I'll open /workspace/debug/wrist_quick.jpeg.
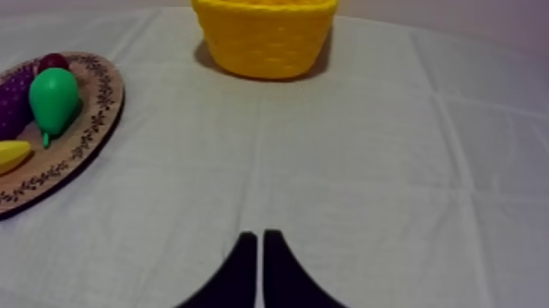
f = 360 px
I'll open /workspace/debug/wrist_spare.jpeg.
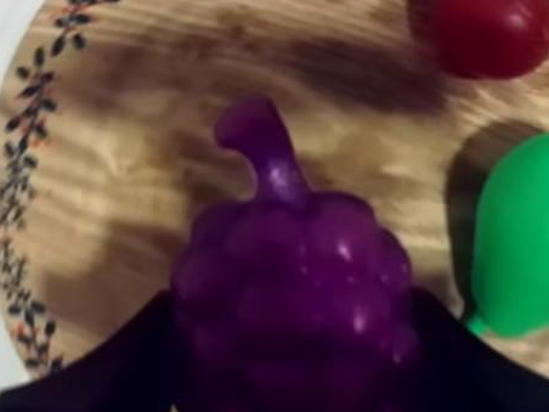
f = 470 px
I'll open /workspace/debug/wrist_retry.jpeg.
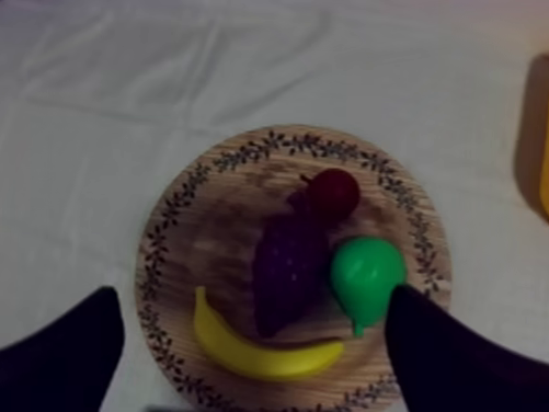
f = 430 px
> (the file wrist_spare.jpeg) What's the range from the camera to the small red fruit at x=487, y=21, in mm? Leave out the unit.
132
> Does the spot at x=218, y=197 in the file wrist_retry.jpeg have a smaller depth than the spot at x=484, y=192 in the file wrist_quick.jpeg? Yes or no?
no
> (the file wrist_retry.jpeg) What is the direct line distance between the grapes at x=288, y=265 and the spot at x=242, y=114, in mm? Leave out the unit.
177
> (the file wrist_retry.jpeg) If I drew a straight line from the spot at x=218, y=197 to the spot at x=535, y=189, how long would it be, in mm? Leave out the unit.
334
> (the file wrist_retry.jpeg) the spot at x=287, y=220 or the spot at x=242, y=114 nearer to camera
spot at x=287, y=220
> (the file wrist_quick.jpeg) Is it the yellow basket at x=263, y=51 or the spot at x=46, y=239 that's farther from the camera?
yellow basket at x=263, y=51
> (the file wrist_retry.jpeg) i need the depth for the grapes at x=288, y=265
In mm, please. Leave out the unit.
354
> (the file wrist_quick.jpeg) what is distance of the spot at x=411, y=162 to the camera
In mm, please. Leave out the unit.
358
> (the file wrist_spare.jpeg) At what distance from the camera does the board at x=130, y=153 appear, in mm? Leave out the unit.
177
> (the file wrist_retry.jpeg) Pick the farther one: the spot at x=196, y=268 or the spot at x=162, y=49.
spot at x=162, y=49
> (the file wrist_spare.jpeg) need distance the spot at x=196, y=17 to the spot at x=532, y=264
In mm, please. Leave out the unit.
148
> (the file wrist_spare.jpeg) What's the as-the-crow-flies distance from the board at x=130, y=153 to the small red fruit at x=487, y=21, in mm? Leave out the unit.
137
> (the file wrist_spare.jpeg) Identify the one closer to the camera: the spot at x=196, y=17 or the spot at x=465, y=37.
spot at x=465, y=37
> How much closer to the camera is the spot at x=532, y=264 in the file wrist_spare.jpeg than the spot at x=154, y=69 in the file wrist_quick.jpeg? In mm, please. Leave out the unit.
337
